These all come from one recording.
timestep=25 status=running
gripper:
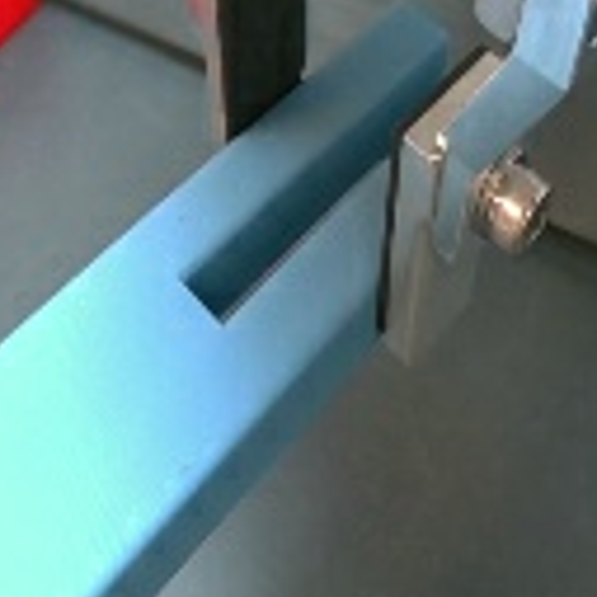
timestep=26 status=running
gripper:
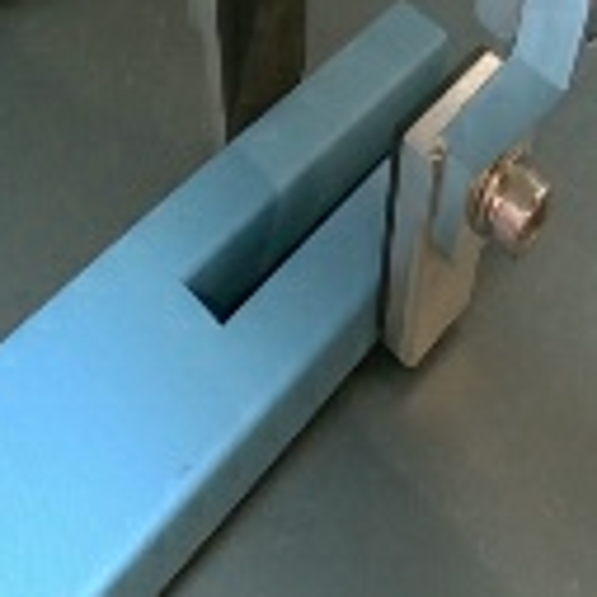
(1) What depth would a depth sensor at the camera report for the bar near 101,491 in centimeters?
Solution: about 11.5 centimeters
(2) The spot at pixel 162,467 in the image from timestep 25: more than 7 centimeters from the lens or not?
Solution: yes
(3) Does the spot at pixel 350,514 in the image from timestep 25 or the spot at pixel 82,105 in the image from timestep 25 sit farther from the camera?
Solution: the spot at pixel 82,105 in the image from timestep 25
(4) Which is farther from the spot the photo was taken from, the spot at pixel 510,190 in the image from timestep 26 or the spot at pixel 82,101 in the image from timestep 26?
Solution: the spot at pixel 82,101 in the image from timestep 26
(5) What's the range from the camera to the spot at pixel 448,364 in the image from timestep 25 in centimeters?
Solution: about 24.6 centimeters
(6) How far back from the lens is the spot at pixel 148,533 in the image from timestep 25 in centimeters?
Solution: about 10.4 centimeters
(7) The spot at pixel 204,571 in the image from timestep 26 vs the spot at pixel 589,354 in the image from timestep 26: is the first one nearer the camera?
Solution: yes
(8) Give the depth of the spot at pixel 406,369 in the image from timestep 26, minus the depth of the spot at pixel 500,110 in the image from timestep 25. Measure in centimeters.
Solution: 3.0 centimeters
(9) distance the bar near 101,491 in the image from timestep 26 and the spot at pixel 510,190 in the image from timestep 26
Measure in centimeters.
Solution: about 7.5 centimeters
